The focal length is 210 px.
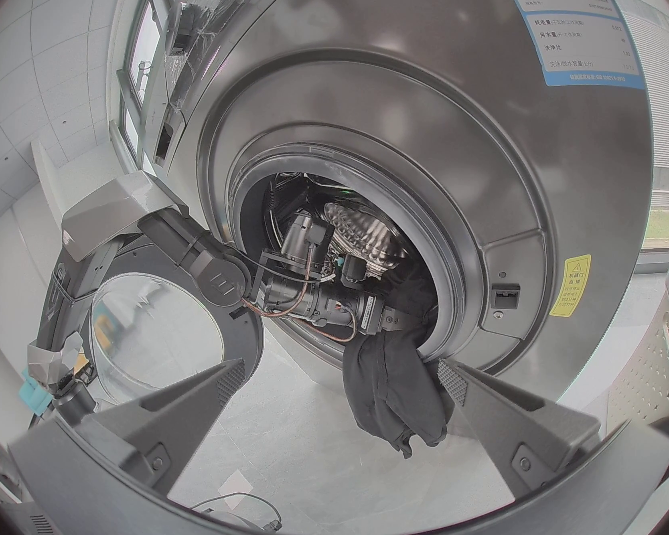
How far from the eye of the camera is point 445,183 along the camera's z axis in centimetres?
11.2

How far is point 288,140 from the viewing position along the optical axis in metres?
0.150

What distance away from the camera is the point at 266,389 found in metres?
0.697

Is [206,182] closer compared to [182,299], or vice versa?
[206,182]

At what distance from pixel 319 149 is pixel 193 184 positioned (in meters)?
0.247

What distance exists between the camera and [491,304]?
142 millimetres

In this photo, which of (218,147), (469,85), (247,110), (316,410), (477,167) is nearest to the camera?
(469,85)

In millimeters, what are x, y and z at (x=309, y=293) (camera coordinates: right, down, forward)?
(-28, 30, 233)

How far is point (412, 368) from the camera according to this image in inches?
9.42

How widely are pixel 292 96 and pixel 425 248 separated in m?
0.147

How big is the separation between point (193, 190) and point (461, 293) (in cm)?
38.0

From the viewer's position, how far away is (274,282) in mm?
222

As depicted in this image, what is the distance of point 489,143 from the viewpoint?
8.0cm

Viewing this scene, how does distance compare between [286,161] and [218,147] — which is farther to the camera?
[218,147]

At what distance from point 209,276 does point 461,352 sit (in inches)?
10.98

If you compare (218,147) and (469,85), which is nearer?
(469,85)

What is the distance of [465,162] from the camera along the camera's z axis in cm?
9.6

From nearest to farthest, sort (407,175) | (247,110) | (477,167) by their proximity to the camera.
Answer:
1. (477,167)
2. (407,175)
3. (247,110)

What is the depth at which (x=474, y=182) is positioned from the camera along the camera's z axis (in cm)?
10.0

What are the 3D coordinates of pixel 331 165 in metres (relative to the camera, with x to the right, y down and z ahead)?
(-0.002, -0.073, 0.139)

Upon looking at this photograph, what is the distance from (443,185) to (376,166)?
0.046 metres

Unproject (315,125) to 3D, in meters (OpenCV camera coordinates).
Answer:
(-0.014, -0.102, 0.130)

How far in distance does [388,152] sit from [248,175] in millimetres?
148
